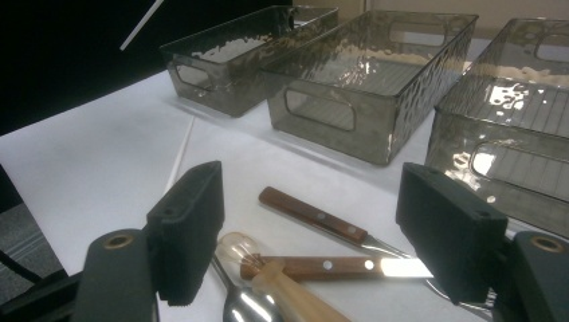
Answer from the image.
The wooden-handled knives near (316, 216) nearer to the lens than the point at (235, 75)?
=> Yes
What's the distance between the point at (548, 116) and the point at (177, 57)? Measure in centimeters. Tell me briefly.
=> The distance is about 45.5 cm.
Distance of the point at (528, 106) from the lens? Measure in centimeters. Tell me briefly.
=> That's 33.6 cm.
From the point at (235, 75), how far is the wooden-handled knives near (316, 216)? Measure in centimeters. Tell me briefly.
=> Roughly 21.6 cm in a straight line.
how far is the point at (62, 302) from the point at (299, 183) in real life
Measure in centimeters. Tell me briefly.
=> Best guess: 22.9 cm.
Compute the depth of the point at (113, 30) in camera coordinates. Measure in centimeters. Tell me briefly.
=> That's 79.1 cm.
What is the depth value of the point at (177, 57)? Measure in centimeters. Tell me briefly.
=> 40.0 cm or so.
